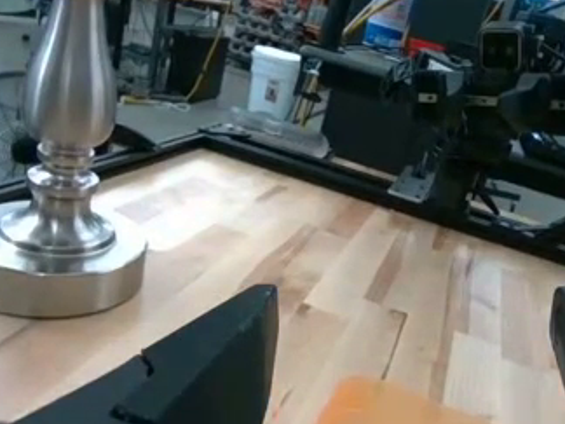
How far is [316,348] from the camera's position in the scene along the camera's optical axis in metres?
0.362

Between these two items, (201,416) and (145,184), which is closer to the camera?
(201,416)

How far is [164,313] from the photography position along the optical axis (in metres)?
0.384

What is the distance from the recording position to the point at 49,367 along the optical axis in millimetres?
331

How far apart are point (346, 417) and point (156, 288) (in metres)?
0.169

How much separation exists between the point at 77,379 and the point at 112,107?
7.46 inches

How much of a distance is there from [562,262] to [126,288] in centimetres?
42.4

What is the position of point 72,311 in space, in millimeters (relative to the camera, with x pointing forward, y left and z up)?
(381, 131, -63)

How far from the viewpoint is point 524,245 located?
56.8 centimetres

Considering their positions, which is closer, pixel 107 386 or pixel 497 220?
pixel 107 386

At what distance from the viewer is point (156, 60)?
380.8 centimetres

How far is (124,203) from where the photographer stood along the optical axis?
527 millimetres

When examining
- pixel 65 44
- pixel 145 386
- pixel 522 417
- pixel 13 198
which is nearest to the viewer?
pixel 145 386

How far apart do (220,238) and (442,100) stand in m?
0.304

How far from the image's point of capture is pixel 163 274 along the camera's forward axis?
42.6cm

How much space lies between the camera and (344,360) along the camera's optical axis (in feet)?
1.159

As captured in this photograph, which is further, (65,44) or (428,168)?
(428,168)

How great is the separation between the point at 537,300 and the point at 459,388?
146 mm

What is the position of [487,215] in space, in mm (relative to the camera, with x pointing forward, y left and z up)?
(604, -229, -4)

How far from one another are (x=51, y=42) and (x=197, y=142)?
33.1 cm

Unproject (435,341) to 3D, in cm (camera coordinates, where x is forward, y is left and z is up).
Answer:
(37.7, -10.5, -8.9)

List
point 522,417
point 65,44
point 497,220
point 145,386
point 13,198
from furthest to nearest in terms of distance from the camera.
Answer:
point 497,220
point 13,198
point 65,44
point 522,417
point 145,386

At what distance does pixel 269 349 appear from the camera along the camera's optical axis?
10.1 centimetres
